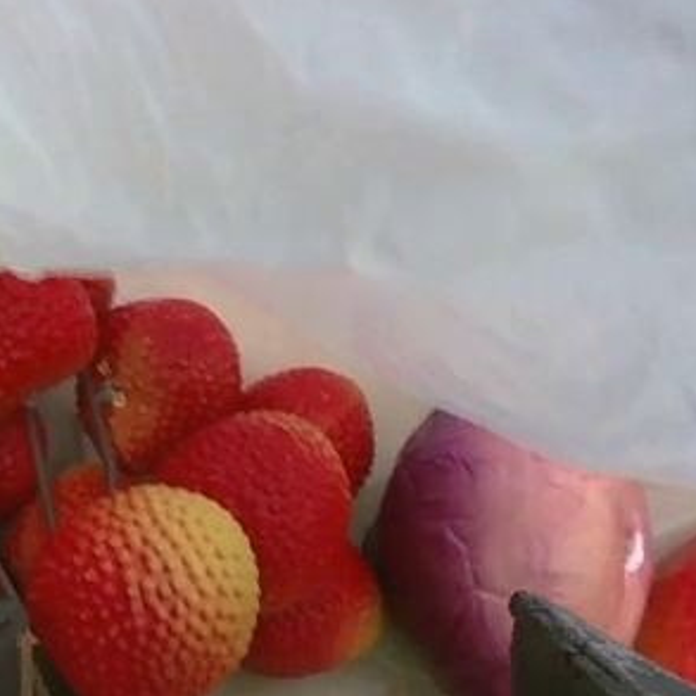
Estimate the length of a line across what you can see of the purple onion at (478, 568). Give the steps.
Actual span: about 6.0 cm
Edge pixels: (372, 528), (637, 629)
Apparent span = sqrt((637 - 372)^2 + (629 - 528)^2) = 284 px
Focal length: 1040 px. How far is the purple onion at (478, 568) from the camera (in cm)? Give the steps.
Distance from the camera = focal length * actual span / apparent span = 1040 * 6.0 / 284 = 22.0 cm
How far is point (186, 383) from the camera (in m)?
0.20
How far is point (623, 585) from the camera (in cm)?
21.5
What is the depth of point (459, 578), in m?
0.21
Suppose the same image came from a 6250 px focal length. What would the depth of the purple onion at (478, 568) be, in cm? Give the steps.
Distance from the camera = focal length * actual span / apparent span = 6250 * 6.0 / 284 = 132.0 cm
